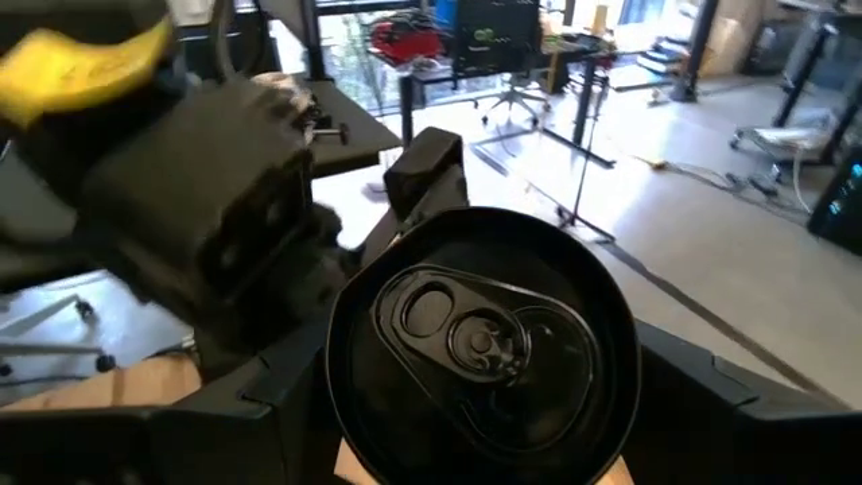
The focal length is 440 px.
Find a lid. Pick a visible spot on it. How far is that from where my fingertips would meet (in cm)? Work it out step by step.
Where the fingertips would meet: pixel (481, 316), depth: about 10.9 cm
Lid: pixel (482, 376), depth: about 7.5 cm
Forward = object depth - fingertip depth = 7.5 - 10.9 = -3.4 cm
Right of the fingertips: about -0.3 cm
Down from the fingertips: about 0.5 cm
Straight-line distance = sqrt(forward^2 + right^2 + down^2) = sqrt((-3.4)^2 + (-0.3)^2 + 0.5^2) = 3.4 cm
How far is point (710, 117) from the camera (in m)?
3.848
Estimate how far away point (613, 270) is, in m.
2.176
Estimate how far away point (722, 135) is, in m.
3.549
